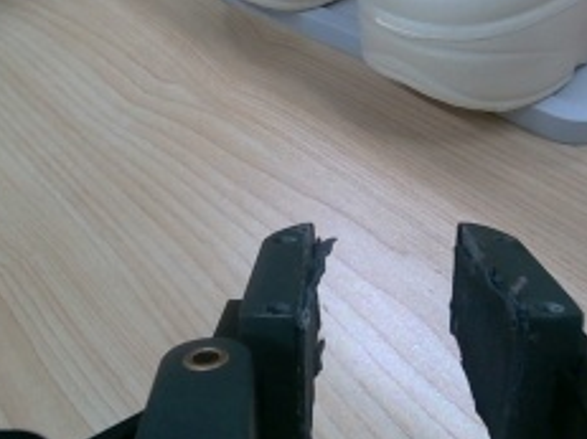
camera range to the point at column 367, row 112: 239 mm
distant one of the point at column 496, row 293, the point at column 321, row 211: The point at column 321, row 211
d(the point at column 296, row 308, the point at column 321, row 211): 141 mm
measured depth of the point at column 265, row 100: 261 mm
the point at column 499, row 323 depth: 78 mm
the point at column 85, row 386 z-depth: 199 mm
